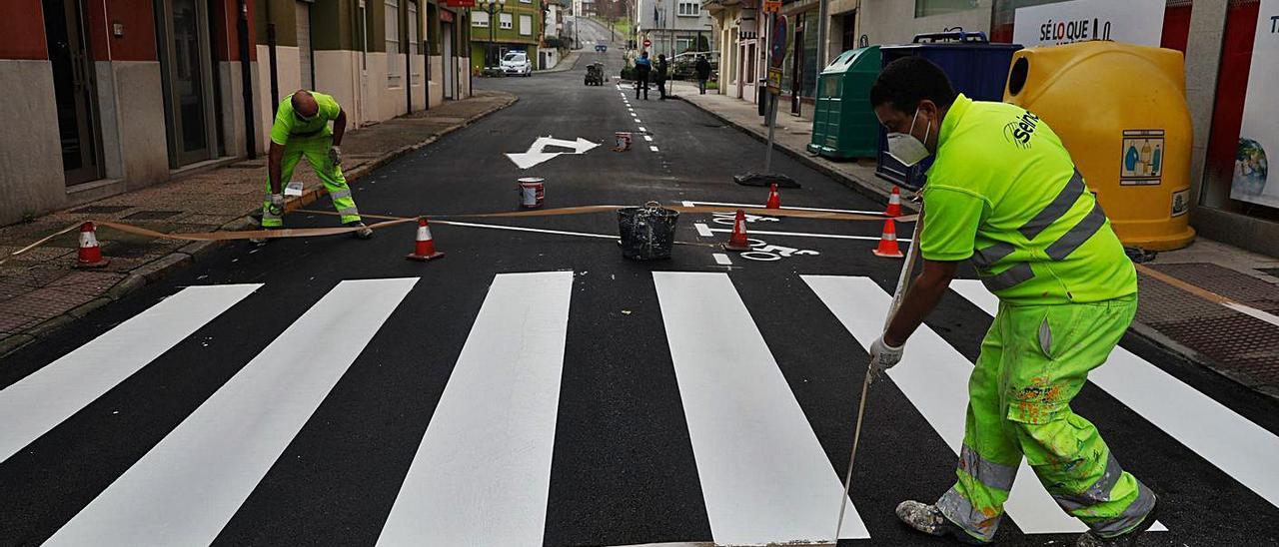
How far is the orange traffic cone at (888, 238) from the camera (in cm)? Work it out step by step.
Edges: (888, 218), (888, 257)
Physical span: about 36.8 cm
Span in the image = 257 - 218 = 39 px
Focal length: about 980 px
Distance = focal length * physical span / span in the image = 980 * 36.8 / 39 = 924.7 cm
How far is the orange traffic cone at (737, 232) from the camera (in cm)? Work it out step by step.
Edges: (737, 209), (737, 251)
Physical span: about 39.1 cm
Span in the image = 251 - 209 = 42 px
Distance = focal length * physical span / span in the image = 980 * 39.1 / 42 = 912.3 cm
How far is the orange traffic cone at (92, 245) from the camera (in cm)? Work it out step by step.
Edges: (92, 221), (92, 268)
Physical span: about 38.3 cm
Span in the image = 268 - 221 = 47 px
Distance = focal length * physical span / span in the image = 980 * 38.3 / 47 = 798.6 cm
